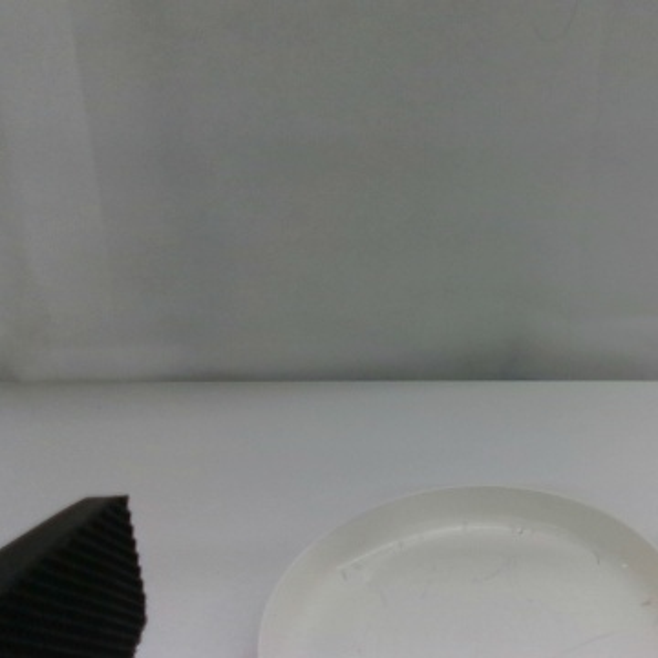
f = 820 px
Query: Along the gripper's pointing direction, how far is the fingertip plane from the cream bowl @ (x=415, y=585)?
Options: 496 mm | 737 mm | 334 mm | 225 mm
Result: 225 mm
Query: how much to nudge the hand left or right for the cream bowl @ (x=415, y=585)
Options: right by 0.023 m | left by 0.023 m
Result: left by 0.023 m
